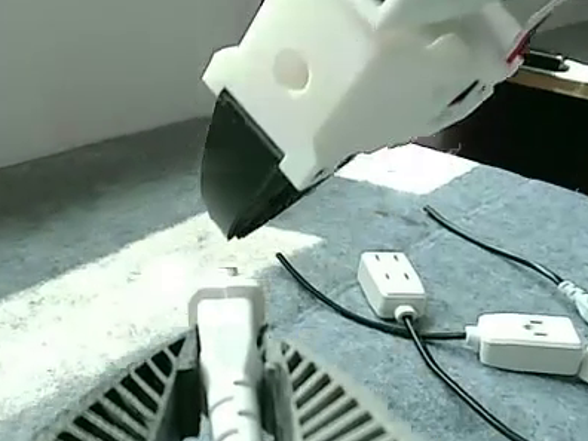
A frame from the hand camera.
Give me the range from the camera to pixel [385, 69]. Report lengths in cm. about 15.7 centimetres
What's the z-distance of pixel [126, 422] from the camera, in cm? about 9.8 centimetres
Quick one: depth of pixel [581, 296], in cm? about 42.2 centimetres
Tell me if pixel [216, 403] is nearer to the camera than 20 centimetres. yes
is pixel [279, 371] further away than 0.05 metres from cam yes
